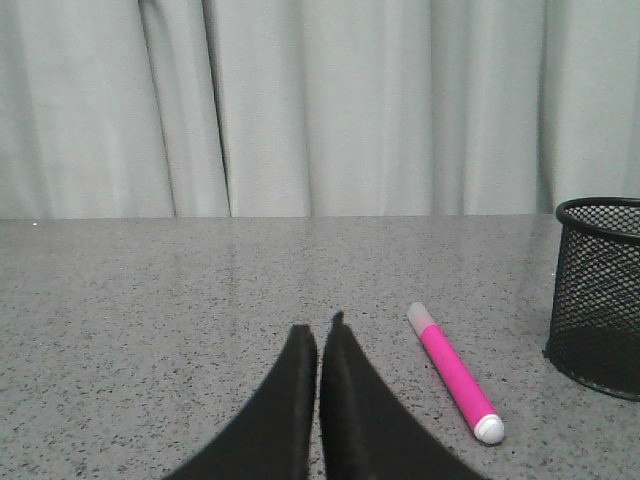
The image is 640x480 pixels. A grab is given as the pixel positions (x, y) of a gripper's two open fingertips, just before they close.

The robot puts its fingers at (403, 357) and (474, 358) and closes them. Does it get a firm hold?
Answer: Yes

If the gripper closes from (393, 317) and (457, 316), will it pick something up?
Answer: No

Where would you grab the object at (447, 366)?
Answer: [[415, 367], [471, 363]]

